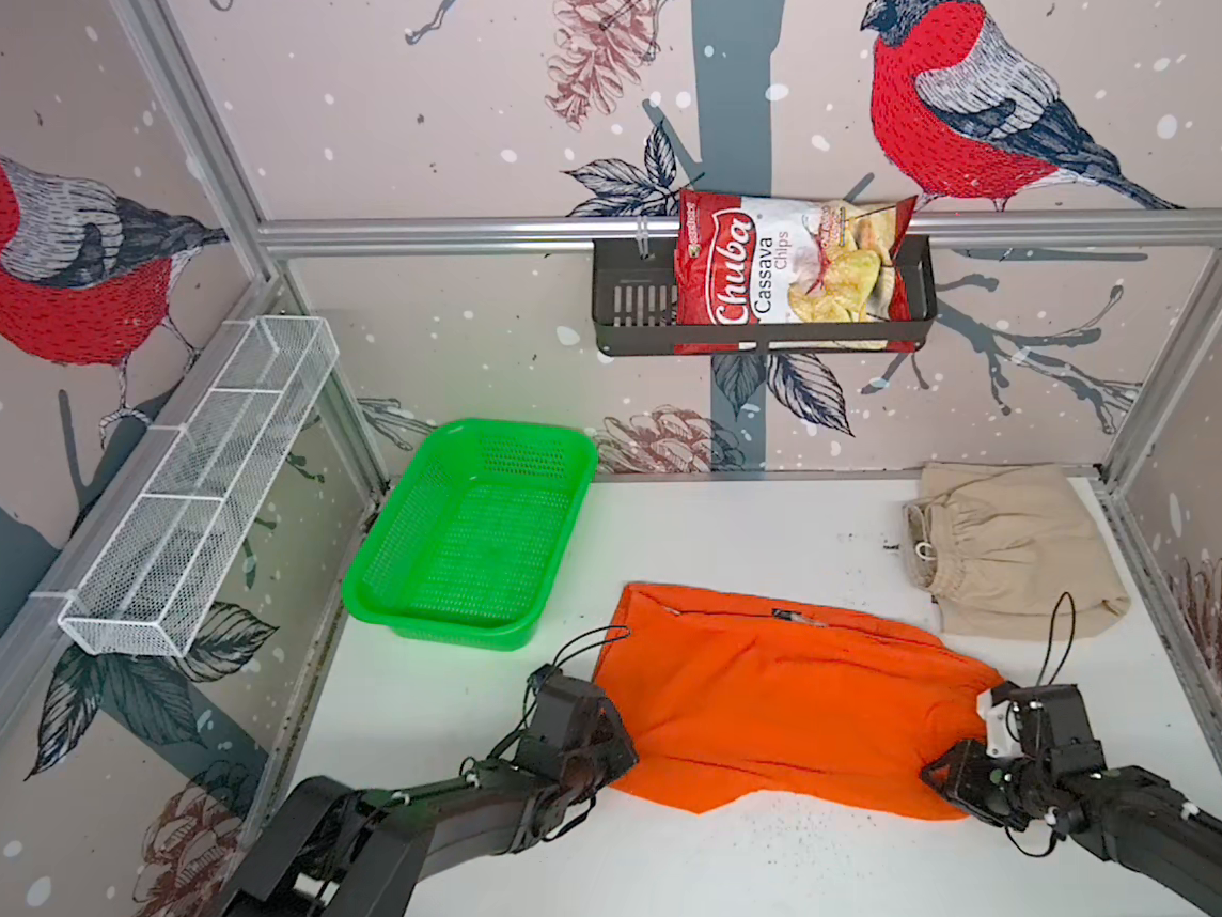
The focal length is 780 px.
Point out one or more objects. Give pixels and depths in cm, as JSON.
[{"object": "green plastic basket", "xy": [472, 546], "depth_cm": 115.0}]
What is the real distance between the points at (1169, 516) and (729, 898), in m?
0.84
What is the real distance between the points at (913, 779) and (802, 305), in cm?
56.3
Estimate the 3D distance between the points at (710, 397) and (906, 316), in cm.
35.0
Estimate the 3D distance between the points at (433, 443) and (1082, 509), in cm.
99.1
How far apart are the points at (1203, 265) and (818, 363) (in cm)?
50.2
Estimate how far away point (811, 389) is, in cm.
116.9
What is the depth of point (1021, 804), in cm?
75.4
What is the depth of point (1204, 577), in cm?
106.3
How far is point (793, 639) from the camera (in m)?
1.04
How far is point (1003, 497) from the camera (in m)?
1.17
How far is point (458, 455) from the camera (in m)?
1.19
